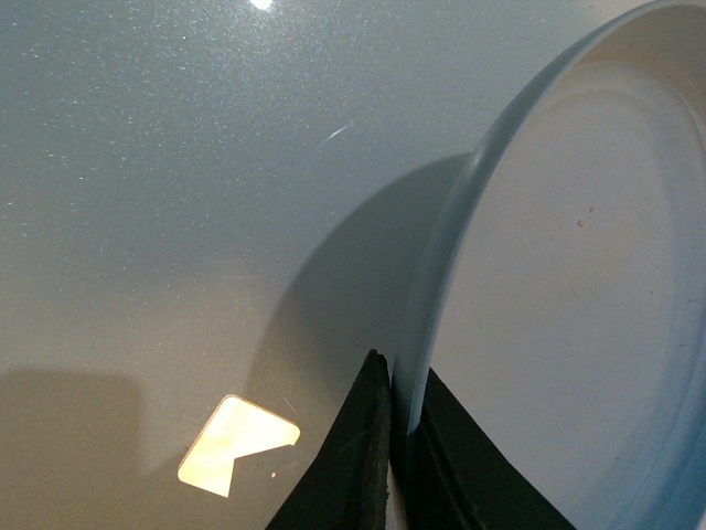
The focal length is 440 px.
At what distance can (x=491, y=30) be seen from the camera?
0.550 feet

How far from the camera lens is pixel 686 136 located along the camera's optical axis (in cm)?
15.8

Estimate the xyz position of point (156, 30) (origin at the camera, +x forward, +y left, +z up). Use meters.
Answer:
(0.121, 0.055, 0.067)

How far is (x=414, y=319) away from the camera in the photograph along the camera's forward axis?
8.4 centimetres

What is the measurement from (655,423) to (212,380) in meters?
0.186

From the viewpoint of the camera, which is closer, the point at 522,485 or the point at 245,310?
the point at 522,485

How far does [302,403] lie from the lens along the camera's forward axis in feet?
0.494

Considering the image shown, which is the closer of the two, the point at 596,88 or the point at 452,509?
the point at 452,509

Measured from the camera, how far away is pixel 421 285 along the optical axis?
0.085m

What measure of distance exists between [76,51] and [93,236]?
4.9cm

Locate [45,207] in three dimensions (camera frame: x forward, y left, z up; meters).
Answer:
(0.116, 0.082, 0.017)

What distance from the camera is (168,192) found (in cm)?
12.7

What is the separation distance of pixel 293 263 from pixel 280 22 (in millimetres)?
75

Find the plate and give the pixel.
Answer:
(574,287)

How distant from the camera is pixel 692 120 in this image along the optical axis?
0.508 feet

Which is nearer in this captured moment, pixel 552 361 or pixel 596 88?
pixel 596 88

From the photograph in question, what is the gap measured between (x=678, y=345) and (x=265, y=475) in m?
0.181

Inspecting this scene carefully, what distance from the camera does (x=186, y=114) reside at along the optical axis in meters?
0.127
